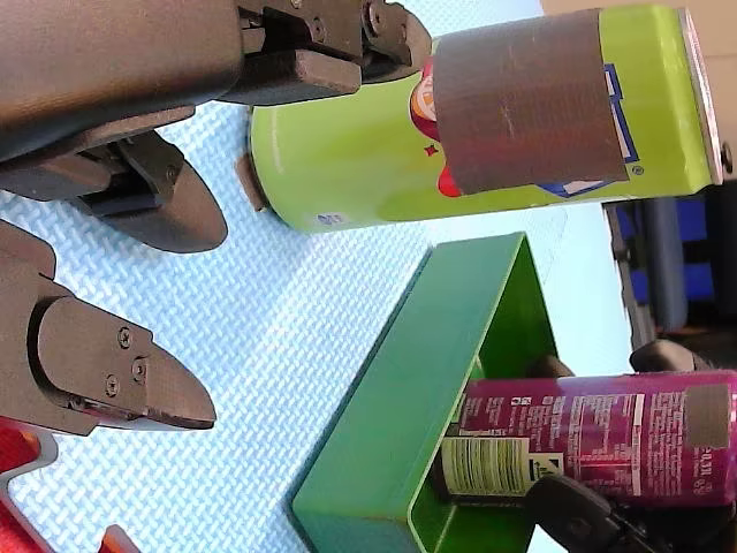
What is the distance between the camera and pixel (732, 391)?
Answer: 22.6cm
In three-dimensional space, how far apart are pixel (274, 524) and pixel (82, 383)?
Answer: 14.4cm
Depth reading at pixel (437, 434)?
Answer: 23.9cm
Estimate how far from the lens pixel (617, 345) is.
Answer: 67.6cm
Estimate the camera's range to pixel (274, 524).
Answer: 23.7cm
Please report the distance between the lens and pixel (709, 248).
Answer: 201.4cm
